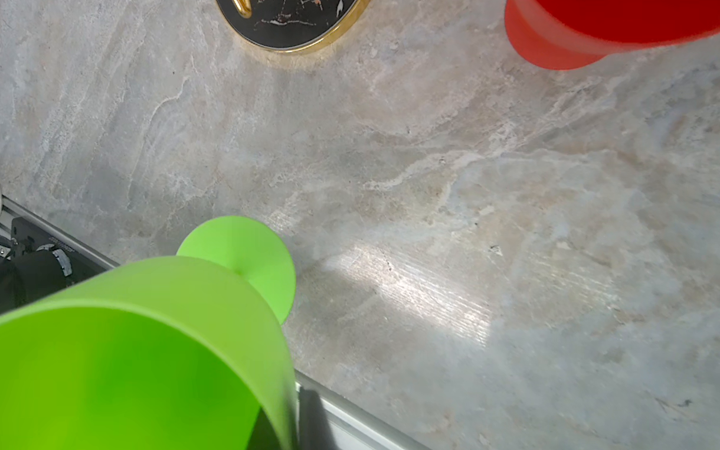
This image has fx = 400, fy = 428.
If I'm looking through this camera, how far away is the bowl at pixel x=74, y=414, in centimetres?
11.0
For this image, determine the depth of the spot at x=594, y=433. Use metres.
0.343
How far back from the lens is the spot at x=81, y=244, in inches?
18.1
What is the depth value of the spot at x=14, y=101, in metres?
0.442
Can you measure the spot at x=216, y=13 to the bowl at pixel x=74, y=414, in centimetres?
33.7
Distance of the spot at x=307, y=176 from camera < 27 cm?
no
